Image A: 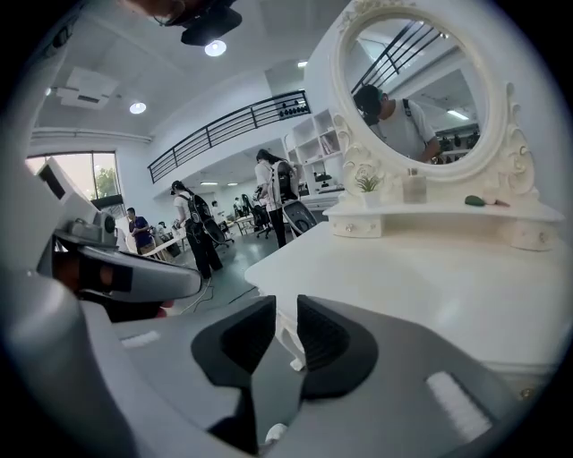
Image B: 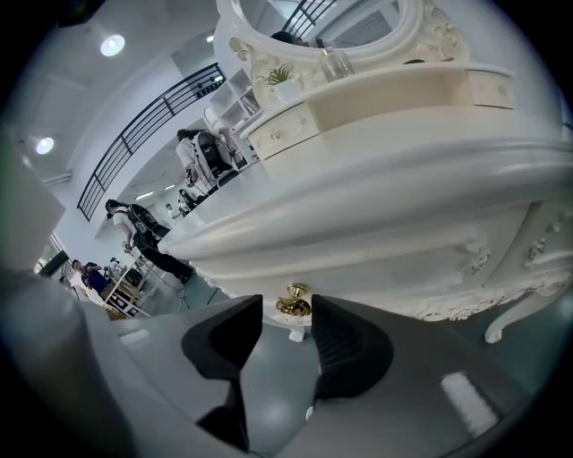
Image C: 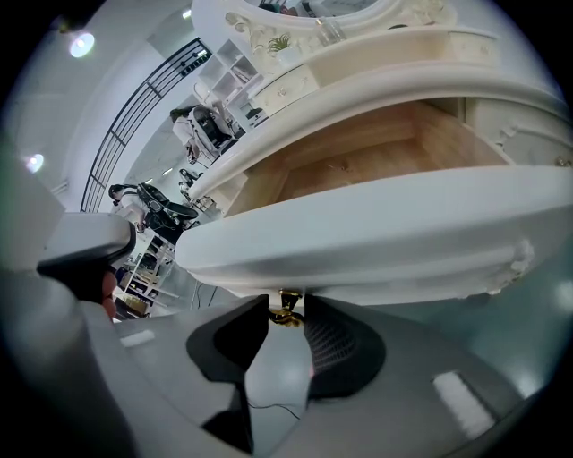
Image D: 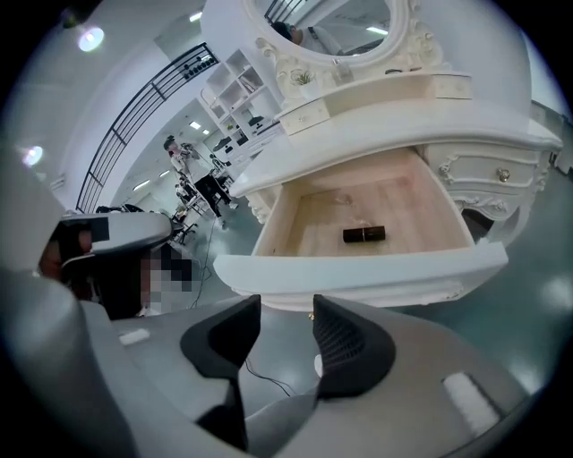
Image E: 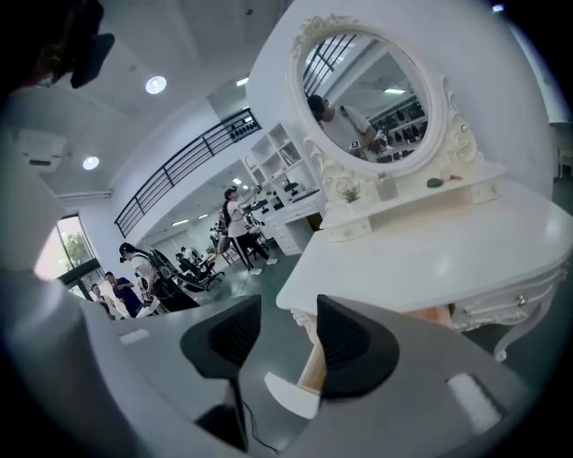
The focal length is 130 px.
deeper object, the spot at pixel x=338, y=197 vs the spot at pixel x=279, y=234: the spot at pixel x=279, y=234
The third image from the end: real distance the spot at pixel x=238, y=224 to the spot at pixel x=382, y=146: 0.27 m
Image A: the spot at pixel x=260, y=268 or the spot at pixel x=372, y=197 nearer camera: the spot at pixel x=372, y=197
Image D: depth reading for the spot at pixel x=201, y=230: 2.75 m
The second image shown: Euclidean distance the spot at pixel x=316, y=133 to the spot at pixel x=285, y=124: 0.07 m
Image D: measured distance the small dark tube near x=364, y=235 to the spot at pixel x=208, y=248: 2.30 m
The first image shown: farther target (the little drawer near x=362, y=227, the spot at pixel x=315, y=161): the spot at pixel x=315, y=161
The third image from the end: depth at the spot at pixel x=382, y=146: 0.20 m
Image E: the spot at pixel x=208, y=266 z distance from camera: 2.98 m
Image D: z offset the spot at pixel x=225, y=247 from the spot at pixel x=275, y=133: 0.38 m
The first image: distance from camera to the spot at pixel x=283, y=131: 3.14 m
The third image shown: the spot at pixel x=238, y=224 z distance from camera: 0.11 m
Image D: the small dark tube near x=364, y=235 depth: 0.22 m
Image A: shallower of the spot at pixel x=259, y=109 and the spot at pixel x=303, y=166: the spot at pixel x=303, y=166
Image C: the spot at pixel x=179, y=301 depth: 1.62 m
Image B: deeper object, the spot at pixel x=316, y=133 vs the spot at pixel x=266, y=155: the spot at pixel x=266, y=155
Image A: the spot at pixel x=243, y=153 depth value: 3.49 m
